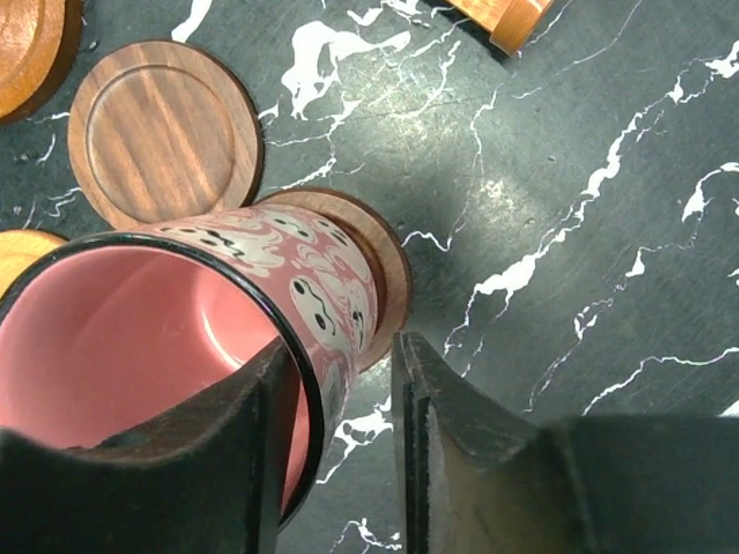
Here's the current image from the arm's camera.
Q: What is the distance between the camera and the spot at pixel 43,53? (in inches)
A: Approx. 9.0 in.
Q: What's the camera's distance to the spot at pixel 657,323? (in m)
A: Approx. 0.228 m.
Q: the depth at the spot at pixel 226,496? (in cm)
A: Approx. 7.4 cm.
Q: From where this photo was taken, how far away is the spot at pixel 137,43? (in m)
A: Approx. 0.226 m.
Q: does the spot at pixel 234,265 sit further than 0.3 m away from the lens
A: No.
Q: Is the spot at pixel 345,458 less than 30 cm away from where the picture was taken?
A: Yes.
